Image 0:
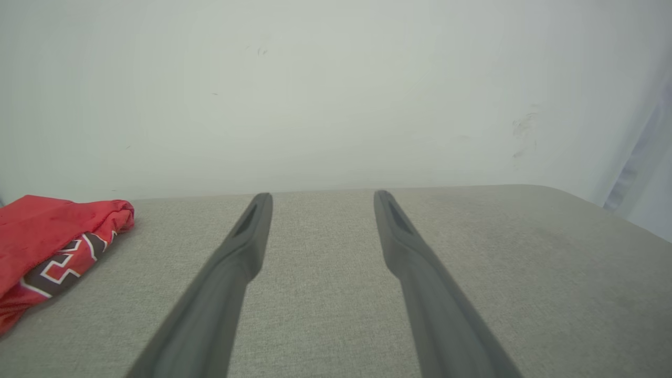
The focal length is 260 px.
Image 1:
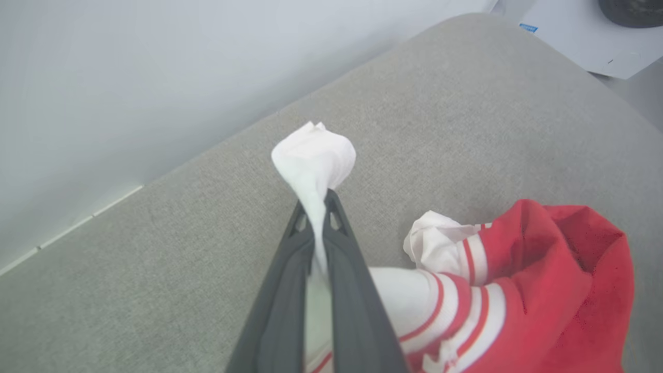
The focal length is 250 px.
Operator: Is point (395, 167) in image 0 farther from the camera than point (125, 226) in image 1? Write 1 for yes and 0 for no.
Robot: 1
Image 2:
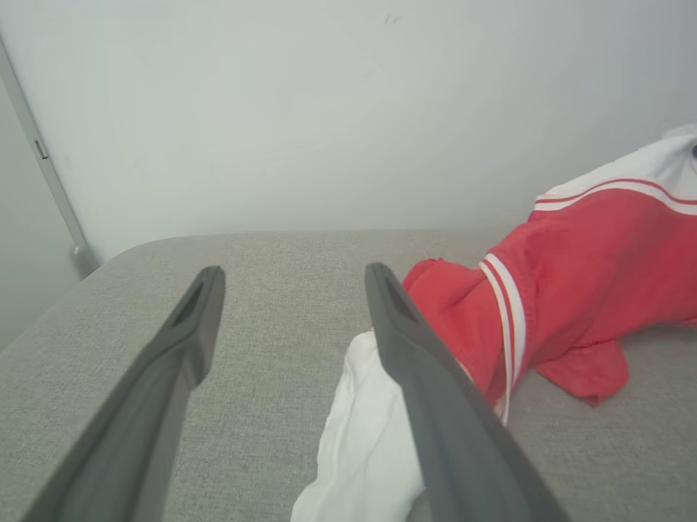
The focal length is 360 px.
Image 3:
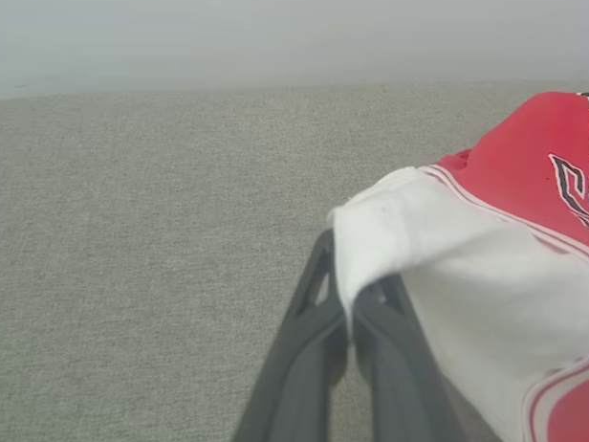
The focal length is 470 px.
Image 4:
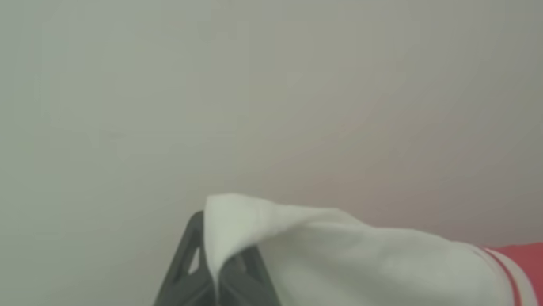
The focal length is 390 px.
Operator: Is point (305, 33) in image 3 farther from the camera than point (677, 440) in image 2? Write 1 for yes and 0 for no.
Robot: 1
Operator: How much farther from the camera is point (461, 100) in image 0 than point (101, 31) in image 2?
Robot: 0.161 meters
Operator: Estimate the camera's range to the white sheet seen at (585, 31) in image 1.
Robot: 0.813 meters
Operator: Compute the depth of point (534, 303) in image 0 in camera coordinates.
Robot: 0.272 meters
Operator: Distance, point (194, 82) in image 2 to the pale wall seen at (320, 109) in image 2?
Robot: 0.218 meters
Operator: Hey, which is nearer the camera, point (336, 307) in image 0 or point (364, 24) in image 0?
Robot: point (336, 307) in image 0
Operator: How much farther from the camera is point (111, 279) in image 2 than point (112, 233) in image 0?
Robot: 0.097 meters
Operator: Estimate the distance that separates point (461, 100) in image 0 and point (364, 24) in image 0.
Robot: 0.325 meters
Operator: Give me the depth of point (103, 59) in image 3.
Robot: 0.599 meters
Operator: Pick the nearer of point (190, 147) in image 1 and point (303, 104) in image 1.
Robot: point (303, 104) in image 1
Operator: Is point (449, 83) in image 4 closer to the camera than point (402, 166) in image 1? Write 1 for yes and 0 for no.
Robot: 0
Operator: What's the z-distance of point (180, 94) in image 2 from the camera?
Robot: 0.568 meters
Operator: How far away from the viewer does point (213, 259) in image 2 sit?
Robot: 0.421 meters
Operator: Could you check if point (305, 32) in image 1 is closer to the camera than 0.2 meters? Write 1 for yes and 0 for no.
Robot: 0
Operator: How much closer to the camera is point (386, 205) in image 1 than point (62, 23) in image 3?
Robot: 0.324 meters
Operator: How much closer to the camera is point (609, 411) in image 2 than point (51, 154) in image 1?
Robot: 0.047 meters
